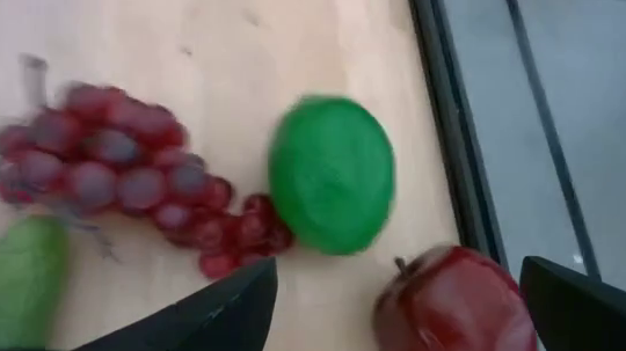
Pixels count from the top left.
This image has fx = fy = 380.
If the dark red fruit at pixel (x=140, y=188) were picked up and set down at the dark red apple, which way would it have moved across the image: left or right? right
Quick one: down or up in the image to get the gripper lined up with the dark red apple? down
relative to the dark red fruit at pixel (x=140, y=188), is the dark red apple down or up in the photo down
